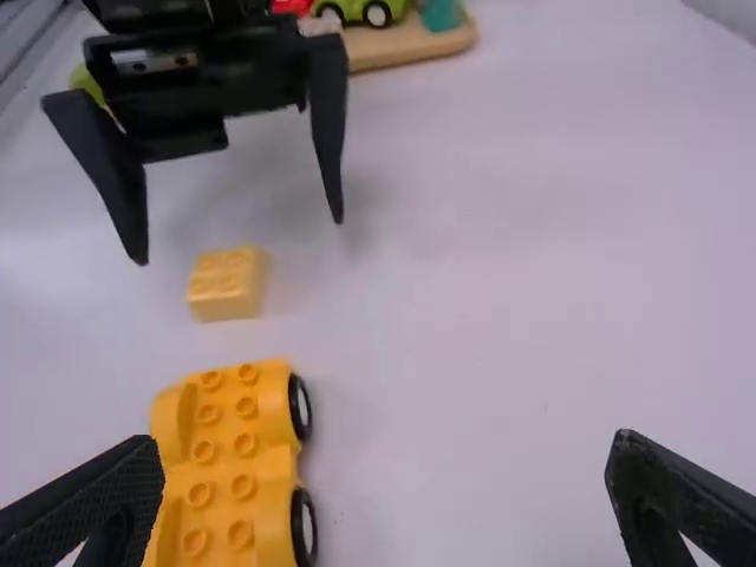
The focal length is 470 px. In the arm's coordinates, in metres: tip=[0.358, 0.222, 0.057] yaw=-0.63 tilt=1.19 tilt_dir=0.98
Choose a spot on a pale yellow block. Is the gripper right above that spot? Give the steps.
Pale yellow block: pixel (227, 280)
Spot straight below the gripper: (412, 562)
Gap right in the image ≈ -0.089 m
Gap up in the image ≈ 0.128 m
Image right, in the arm's axes = (cos(yaw), sin(yaw)) = (cos(-0.63), sin(-0.63)) = (0.808, -0.589)
Image up, in the arm's axes = (-sin(yaw), cos(yaw)) = (0.589, 0.808)
Move = gap right × image right + gap up × image up = -0.089 × (0.808, -0.589) + 0.128 × (0.589, 0.808) = (0.003, 0.156) m
Goal = tip + move = (0.358, 0.222) + (0.003, 0.156) = (0.361, 0.378) m
Distance to move = √(0.003² + 0.156²) = 0.156 m
Lined up (within 0.02 m)? 0.156 ≥ 0.02, so no
